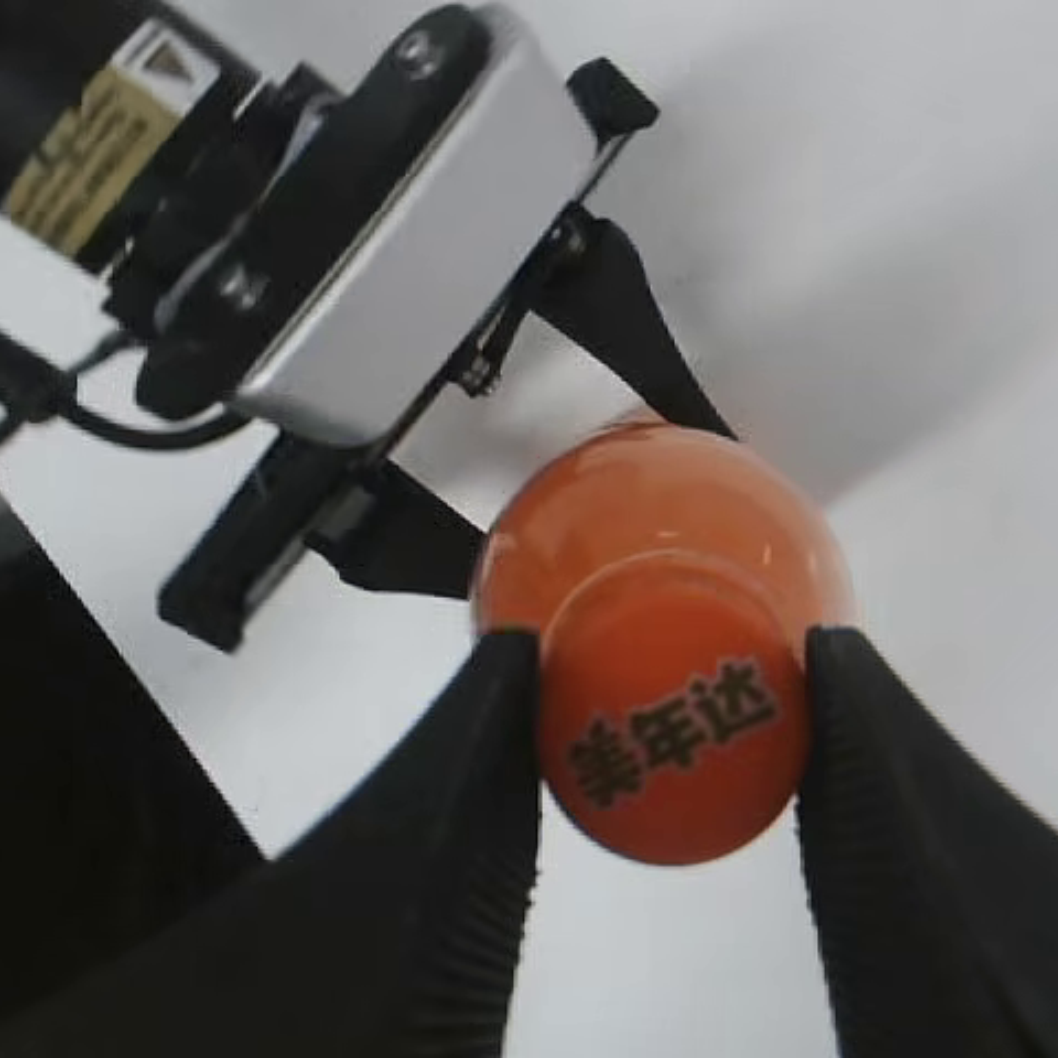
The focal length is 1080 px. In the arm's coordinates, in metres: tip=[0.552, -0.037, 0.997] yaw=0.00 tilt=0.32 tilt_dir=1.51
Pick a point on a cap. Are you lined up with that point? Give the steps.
Cap: at (675, 739)
Going straight down, the gripper lands at: (676, 715)
Gap right in the image ≈ 0.000 m
Gap up in the image ≈ 0.001 m
Image right, in the arm's axes = (cos(yaw), sin(yaw)) = (cos(0.00), sin(0.00)) = (1.000, 0.000)
Image up, in the arm's axes = (-sin(yaw), cos(yaw)) = (0.000, 1.000)
Move = gap right × image right + gap up × image up = 0.000 × (1.000, 0.000) + 0.001 × (0.000, 1.000) = (0.000, 0.001) m
New position = tip + move = (0.552, -0.037) + (0.000, 0.001) = (0.552, -0.036) m
Distance to move = √(0.000² + 0.001²) = 0.001 m
Lined up (within 0.02 m)? 0.001 < 0.02, so yes
